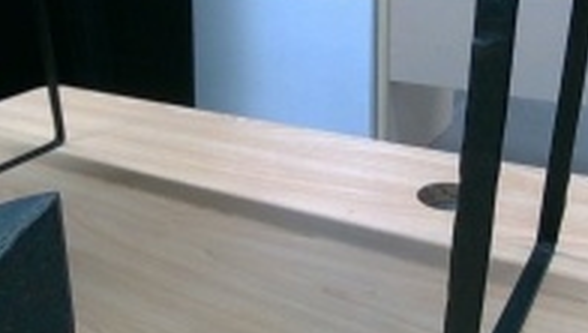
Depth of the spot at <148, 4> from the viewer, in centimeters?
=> 129
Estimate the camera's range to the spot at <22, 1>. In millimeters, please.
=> 1080
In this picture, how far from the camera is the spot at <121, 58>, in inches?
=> 52
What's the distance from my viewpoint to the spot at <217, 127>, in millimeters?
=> 684
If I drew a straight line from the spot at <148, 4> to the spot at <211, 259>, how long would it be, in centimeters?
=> 96
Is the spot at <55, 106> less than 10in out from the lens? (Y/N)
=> N.
